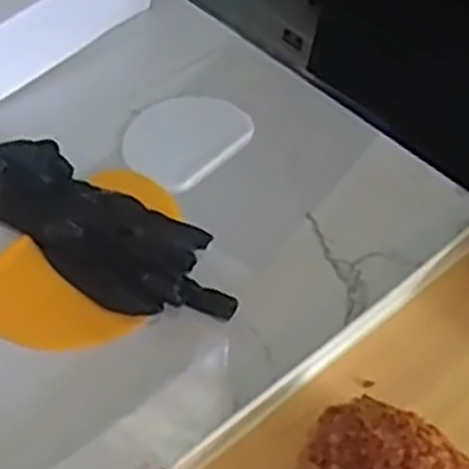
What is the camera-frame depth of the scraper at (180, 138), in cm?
62.6
